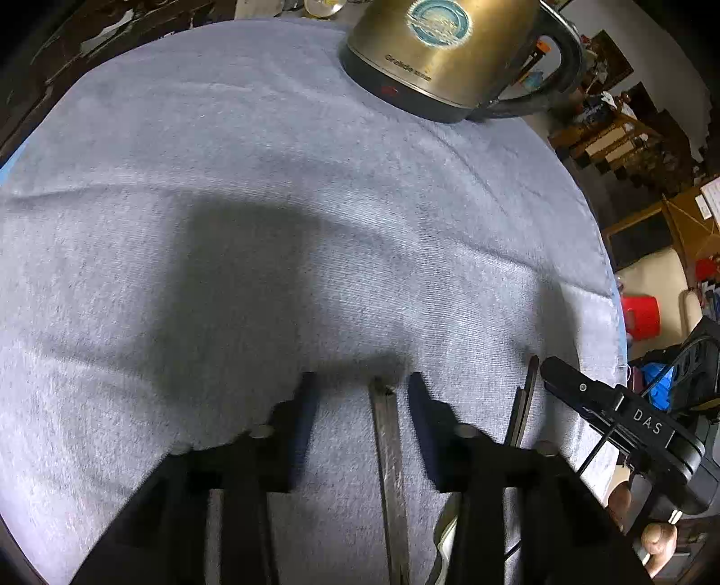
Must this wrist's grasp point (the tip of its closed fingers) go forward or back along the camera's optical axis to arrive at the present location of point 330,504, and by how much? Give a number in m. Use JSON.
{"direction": "back", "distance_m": 0.021}

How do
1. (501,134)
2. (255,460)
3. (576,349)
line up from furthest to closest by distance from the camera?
(501,134) > (576,349) > (255,460)

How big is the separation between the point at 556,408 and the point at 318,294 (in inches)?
8.42

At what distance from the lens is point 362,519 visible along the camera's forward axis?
0.367 ft

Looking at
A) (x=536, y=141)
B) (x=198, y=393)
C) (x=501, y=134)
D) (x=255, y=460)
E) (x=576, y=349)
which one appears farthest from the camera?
(x=536, y=141)

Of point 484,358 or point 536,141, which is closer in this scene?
point 484,358

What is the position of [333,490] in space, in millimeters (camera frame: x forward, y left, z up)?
(112, 12, -86)

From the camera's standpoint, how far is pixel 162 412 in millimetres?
93

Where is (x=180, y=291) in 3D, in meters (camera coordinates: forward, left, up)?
(0.108, 0.082, 0.008)

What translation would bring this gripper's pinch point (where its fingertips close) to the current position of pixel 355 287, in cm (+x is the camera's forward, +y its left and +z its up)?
(0.8, 0.2, 4.5)

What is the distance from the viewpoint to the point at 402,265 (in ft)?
0.500

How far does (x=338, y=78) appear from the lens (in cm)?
18.0

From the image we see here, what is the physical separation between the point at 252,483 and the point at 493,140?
348mm

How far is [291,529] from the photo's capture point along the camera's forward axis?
3.91 inches

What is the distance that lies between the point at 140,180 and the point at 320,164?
110 millimetres

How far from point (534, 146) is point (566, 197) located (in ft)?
0.294

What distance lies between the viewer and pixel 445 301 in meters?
0.157

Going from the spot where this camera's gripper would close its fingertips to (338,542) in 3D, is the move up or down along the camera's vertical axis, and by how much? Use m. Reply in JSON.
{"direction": "down", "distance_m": 0.085}

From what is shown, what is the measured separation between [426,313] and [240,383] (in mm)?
102

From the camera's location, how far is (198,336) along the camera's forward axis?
107mm

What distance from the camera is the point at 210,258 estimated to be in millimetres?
116

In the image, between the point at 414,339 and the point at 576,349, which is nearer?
the point at 414,339

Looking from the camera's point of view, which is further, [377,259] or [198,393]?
[377,259]

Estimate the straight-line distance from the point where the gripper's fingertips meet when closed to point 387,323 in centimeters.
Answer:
3.3

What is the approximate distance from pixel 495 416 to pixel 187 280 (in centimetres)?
19.1

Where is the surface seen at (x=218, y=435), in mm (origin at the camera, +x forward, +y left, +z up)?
(100, 61, -55)

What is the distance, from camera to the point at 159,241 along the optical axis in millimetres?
108
